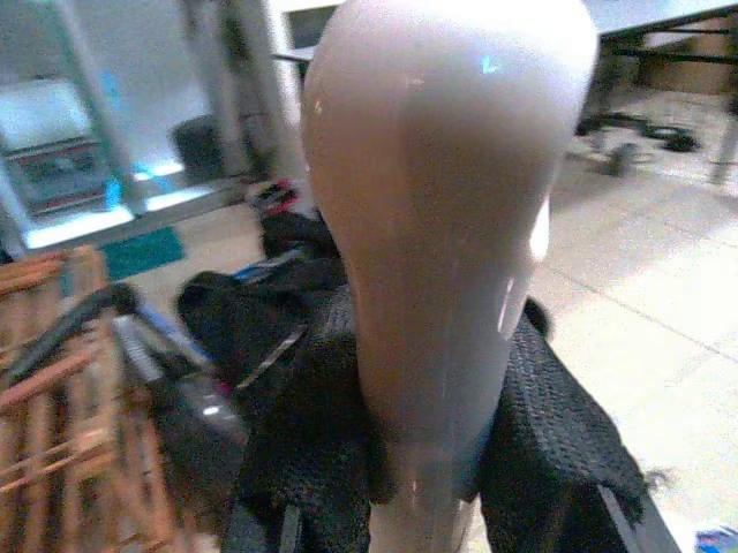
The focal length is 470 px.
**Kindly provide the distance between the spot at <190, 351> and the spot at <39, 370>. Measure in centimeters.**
approximately 27.5 cm

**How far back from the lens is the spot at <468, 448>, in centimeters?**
approximately 6.6 cm

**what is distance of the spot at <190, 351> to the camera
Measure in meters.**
approximately 0.867 m

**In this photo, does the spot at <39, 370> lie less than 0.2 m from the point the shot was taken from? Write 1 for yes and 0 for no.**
0

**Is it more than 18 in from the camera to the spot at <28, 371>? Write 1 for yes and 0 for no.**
1

